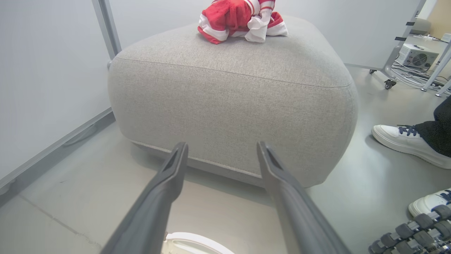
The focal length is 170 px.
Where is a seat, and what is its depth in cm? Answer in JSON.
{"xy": [232, 95], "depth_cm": 29.3}
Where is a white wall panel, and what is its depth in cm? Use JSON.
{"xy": [46, 71], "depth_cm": 44.0}
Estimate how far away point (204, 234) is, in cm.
37.2
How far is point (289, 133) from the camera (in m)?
0.287
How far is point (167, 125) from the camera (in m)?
0.369
